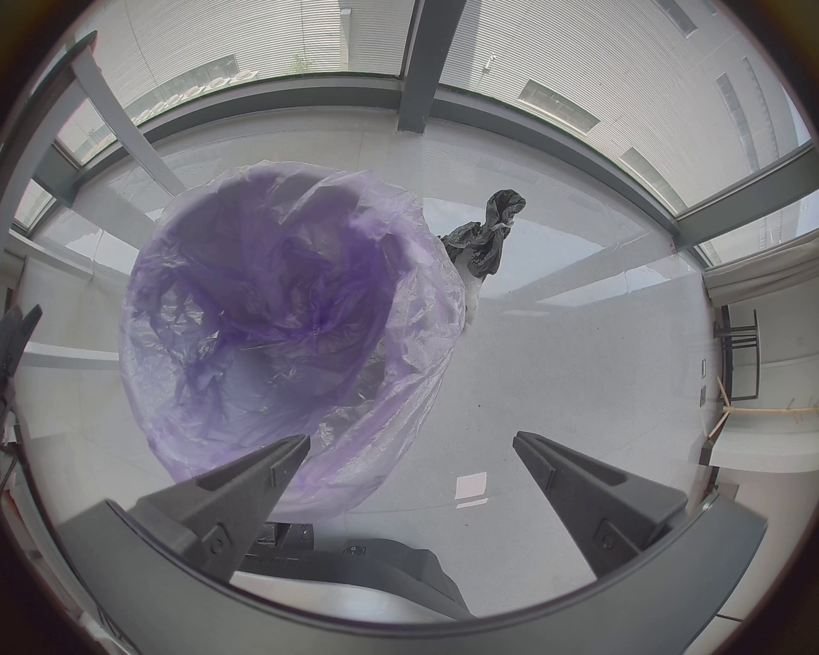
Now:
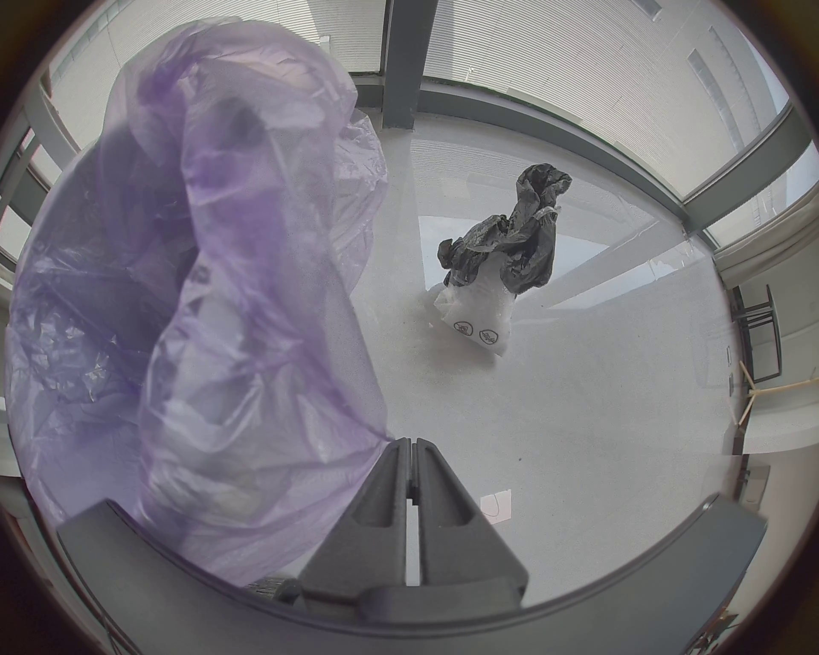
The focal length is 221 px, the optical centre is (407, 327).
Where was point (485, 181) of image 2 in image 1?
[480, 186]
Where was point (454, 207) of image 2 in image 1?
[451, 207]
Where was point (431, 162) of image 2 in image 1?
[437, 166]
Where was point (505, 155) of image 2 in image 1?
[503, 161]
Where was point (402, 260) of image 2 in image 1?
hidden
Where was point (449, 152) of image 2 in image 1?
[454, 158]
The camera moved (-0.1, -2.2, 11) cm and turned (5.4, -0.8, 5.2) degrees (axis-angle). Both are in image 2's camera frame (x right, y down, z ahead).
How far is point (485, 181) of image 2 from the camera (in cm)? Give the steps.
Match in image 1: (480, 186)
Lens distortion: too large to triangulate
Estimated depth ≈ 33.7 cm
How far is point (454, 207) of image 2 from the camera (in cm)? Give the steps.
Match in image 1: (451, 207)
Lens distortion: too large to triangulate
Estimated depth ≈ 31.3 cm
